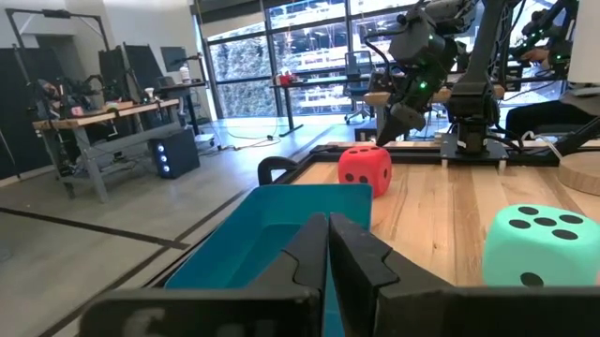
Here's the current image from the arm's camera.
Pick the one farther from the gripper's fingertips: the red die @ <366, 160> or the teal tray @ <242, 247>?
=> red die
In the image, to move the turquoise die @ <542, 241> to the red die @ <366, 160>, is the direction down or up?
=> up
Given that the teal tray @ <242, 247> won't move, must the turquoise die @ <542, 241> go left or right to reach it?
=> left
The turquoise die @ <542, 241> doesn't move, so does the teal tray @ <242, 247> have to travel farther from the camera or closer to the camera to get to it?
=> closer
